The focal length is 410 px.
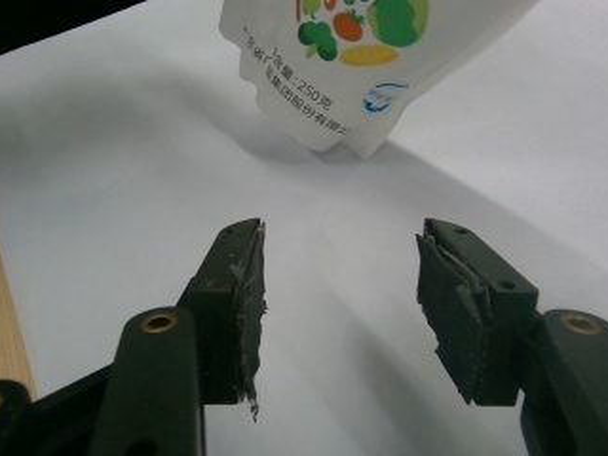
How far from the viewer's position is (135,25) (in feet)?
1.068

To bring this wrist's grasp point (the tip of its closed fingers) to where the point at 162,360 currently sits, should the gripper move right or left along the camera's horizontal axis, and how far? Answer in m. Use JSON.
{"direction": "left", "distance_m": 0.030}

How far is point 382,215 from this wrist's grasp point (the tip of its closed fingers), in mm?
67

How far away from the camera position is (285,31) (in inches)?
6.11

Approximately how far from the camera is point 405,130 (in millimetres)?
207

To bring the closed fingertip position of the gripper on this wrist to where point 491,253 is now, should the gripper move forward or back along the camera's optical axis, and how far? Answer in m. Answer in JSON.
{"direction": "back", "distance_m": 0.029}

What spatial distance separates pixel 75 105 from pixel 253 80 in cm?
15.0

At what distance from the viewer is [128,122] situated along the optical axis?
244mm

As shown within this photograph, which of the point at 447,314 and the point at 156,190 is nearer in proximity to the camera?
the point at 447,314

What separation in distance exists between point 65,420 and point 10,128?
0.264 m

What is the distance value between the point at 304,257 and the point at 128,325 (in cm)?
10.3

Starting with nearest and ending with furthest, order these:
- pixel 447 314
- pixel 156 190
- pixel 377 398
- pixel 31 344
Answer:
pixel 447 314
pixel 377 398
pixel 31 344
pixel 156 190

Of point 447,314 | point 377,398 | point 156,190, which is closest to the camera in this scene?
point 447,314

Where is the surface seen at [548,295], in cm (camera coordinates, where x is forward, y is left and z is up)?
(14.1, -8.4, -2.3)

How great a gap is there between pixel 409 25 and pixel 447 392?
115mm

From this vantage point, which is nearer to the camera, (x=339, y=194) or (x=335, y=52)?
(x=335, y=52)

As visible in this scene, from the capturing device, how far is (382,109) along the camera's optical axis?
0.535 feet

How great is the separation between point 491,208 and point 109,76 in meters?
0.256

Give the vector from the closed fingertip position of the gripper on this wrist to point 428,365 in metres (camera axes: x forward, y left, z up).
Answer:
(0.020, -0.030, -0.038)

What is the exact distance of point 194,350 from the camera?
0.206ft

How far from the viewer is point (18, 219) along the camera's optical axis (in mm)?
203

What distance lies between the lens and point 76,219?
0.648 feet

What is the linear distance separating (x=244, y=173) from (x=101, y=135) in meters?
0.099

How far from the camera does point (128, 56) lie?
0.297 metres

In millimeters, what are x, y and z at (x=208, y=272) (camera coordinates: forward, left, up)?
(78, 18, -8)

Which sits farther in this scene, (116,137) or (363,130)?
(116,137)

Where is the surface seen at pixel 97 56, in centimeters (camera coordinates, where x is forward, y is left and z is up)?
(30.2, 15.1, 12.6)
